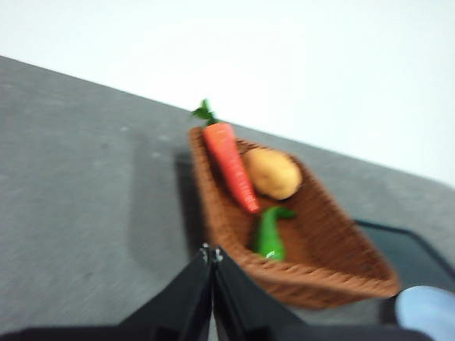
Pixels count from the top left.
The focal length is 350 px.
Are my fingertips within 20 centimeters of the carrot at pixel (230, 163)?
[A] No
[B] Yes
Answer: A
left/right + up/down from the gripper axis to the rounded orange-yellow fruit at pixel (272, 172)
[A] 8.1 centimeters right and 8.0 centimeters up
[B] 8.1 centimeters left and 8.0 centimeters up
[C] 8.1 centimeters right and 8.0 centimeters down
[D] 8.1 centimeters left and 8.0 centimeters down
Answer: C
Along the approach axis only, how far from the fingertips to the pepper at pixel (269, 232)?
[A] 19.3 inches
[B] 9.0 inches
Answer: B
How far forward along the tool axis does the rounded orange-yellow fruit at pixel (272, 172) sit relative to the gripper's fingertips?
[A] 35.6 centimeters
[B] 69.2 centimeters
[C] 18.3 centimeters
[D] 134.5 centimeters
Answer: A
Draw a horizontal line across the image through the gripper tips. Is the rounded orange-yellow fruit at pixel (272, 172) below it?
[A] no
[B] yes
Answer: A
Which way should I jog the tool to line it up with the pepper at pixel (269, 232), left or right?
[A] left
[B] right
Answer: B
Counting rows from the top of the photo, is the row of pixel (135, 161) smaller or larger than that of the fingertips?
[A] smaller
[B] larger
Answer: A
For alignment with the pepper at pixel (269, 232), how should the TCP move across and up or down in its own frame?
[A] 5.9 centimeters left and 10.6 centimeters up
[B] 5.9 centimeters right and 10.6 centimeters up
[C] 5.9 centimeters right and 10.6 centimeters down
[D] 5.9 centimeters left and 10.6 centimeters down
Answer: C
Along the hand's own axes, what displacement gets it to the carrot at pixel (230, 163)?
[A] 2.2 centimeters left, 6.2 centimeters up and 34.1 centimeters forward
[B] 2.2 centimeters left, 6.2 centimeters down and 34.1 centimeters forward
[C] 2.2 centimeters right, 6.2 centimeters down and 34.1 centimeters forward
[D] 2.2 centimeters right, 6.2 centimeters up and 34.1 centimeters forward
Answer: C
